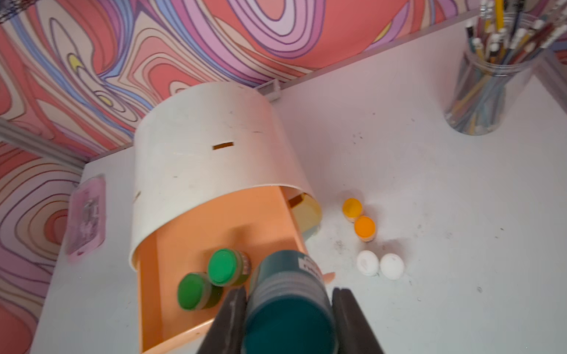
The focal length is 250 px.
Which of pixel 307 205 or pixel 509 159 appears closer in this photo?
pixel 307 205

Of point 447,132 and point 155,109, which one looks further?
point 447,132

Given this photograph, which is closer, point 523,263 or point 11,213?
point 523,263

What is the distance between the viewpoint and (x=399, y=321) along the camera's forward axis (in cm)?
35.7

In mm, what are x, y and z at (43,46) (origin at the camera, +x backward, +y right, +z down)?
(-516, -491, -251)

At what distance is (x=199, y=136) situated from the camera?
0.286 metres

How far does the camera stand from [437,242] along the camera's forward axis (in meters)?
0.371

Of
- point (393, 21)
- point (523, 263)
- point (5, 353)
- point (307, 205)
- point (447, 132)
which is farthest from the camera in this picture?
point (5, 353)

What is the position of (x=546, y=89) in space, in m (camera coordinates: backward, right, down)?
(-0.391, 0.445, -0.137)

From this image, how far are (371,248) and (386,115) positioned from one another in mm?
242

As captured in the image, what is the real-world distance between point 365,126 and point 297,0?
0.890 feet

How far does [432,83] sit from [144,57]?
2.023ft

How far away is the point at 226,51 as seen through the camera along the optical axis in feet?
1.821

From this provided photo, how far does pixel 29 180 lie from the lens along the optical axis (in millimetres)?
705

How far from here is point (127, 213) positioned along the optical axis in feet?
2.130

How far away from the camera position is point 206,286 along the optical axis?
10.54 inches

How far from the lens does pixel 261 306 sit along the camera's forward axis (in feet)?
0.242

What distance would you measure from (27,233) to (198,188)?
730 mm

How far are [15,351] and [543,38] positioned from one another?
1087mm

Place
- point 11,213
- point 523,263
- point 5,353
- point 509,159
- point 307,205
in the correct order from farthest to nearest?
point 11,213 > point 5,353 > point 509,159 > point 523,263 > point 307,205

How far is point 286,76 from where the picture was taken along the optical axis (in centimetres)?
62.0

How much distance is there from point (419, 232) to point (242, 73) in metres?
0.502

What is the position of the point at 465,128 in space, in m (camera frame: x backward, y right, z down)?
(-0.396, 0.306, -0.076)
